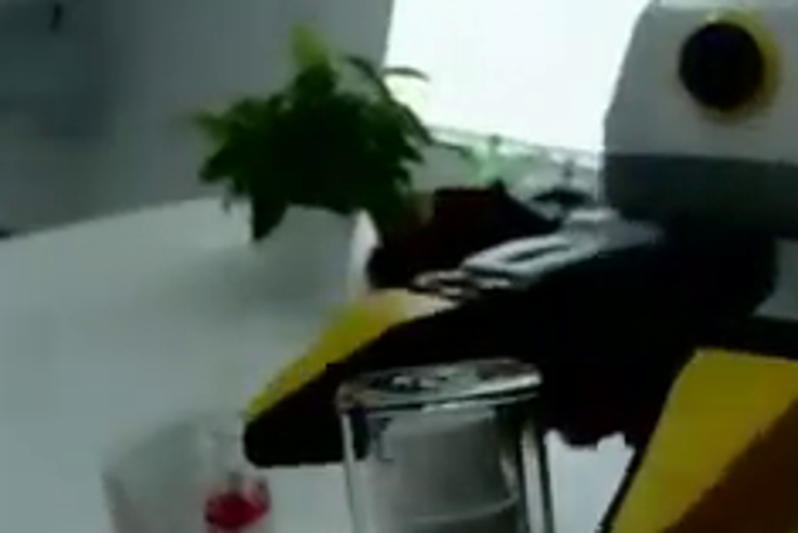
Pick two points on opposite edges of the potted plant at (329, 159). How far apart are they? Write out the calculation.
True size: about 27.1 cm
Endpoints: (269, 95), (394, 230)
Apparent size = sqrt((394 - 269)^2 + (230 - 95)^2) = 184 px
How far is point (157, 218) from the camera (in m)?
1.355
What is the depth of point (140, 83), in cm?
257.8
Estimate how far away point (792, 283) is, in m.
0.138
